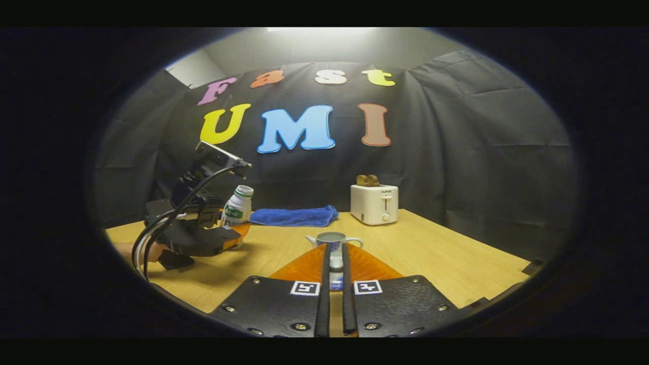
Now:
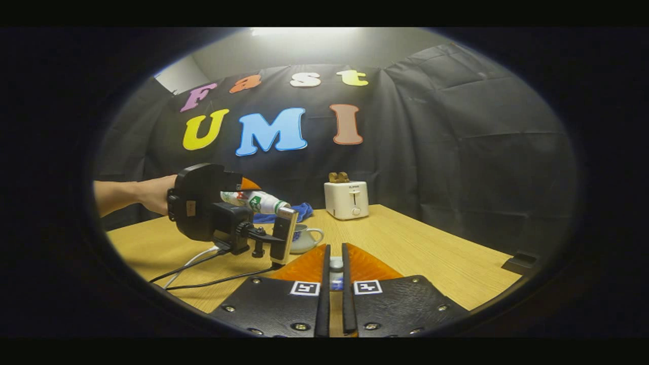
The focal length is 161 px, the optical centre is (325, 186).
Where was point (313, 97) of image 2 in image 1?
[339, 95]
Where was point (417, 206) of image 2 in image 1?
[443, 212]
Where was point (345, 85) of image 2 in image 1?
[372, 84]
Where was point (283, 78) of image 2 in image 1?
[307, 74]
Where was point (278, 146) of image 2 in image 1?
[303, 144]
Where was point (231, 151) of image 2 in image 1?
[252, 148]
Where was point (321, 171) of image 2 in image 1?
[347, 172]
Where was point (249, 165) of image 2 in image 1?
[271, 162]
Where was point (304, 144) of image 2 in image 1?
[332, 143]
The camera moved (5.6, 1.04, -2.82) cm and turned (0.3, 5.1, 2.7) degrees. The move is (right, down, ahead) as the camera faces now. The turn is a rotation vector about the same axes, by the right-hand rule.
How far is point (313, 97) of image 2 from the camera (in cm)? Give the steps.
Match in image 1: (339, 95)
Lens distortion: too large to triangulate
Depth by eye ≈ 79.7 cm
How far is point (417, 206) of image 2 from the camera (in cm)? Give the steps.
Match in image 1: (443, 212)
Lens distortion: too large to triangulate
Depth by eye ≈ 66.8 cm
